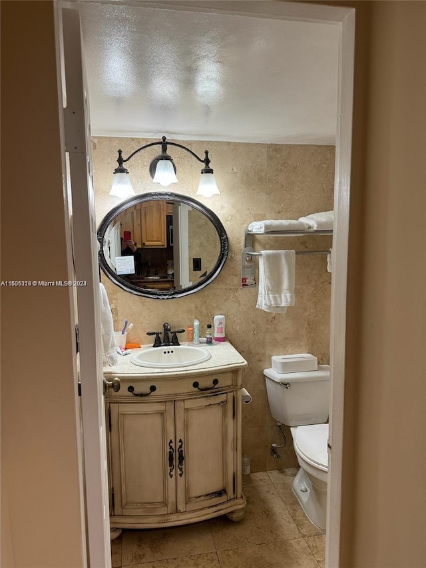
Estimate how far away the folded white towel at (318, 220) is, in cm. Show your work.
Edges: (299, 220), (333, 219)
Actual span ≈ 21.8 cm
Apparent span = √((333 − 299)² + (220 − 219)²) = 34 px
Focal length ≈ 390 px
Distance = focal length × actual span ÷ apparent span = 390 × 21.8 ÷ 34 = 250.1 cm
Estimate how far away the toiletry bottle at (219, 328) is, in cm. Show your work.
Edges: (219, 315), (219, 342)
Actual span ≈ 17.5 cm
Apparent span = 342 − 315 = 27 px
Distance = focal length × actual span ÷ apparent span = 390 × 17.5 ÷ 27 = 252.8 cm
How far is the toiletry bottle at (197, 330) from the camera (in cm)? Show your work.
Edges: (196, 319), (196, 344)
Actual span ≈ 16.0 cm
Apparent span = 344 − 319 = 25 px
Distance = focal length × actual span ÷ apparent span = 390 × 16.0 ÷ 25 = 249.6 cm
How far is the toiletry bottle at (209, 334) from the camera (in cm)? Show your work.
Edges: (209, 324), (209, 344)
Actual span ≈ 13.1 cm
Apparent span = 344 − 324 = 20 px
Distance = focal length × actual span ÷ apparent span = 390 × 13.1 ÷ 20 = 255.4 cm
